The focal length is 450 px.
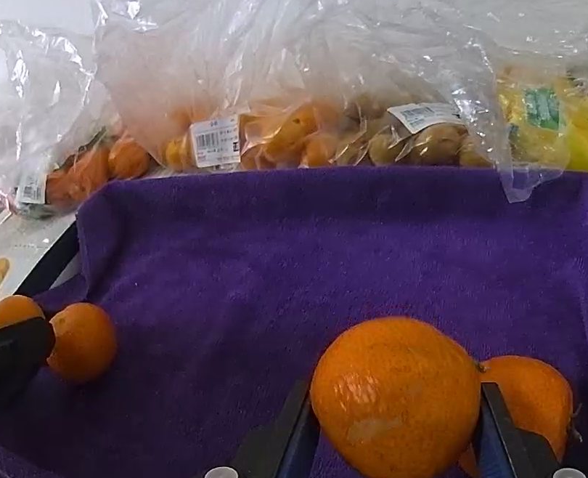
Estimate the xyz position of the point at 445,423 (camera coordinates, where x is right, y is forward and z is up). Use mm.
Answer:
(32, 87, -40)

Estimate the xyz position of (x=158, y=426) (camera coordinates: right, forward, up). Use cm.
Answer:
(-6.2, 17.7, -7.9)

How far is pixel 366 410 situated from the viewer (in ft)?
0.294

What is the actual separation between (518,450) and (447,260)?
0.152 meters

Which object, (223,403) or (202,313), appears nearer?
(223,403)

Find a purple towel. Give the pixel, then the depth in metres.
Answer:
(388, 235), 0.244 metres

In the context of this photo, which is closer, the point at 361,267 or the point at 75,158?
the point at 361,267

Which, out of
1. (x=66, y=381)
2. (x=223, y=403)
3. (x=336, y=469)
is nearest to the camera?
(x=336, y=469)

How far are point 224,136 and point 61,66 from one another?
139mm

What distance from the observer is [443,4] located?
0.719 ft

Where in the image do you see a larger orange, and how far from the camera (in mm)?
(393, 400), 89 mm

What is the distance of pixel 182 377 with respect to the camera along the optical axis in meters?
0.196

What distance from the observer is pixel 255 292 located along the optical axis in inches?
9.10

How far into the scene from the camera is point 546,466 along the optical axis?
6.9 cm

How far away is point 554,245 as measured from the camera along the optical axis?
200mm

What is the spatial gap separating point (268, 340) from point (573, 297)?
14.4 cm

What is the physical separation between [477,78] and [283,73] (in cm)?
13.2

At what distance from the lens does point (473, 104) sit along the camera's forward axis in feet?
0.666

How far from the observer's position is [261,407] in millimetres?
174
